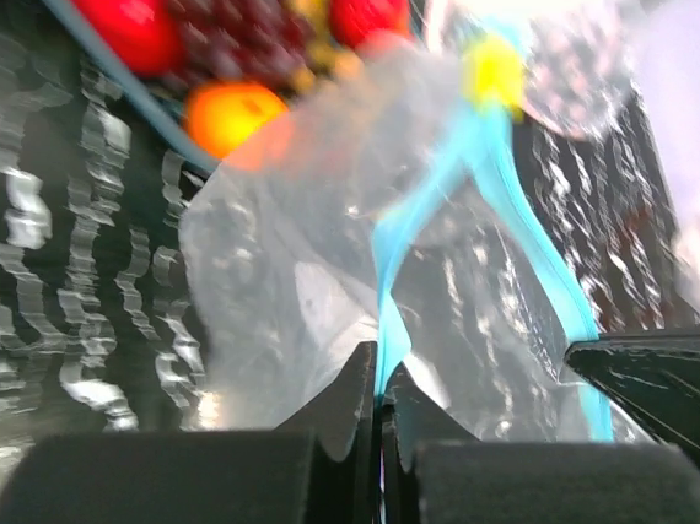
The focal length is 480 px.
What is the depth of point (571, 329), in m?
0.210
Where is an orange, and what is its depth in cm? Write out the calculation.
Position in the image: (221, 115)
Edges: (210, 84), (248, 135)
Apparent size = sqrt((248 - 210)^2 + (135 - 84)^2) = 64 px
Physical size ≈ 4.6 cm
Distance from the camera = focal length * physical size / apparent size = 480 * 4.6 / 64 = 34.5 cm
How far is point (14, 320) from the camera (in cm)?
29.8
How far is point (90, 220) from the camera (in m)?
0.331
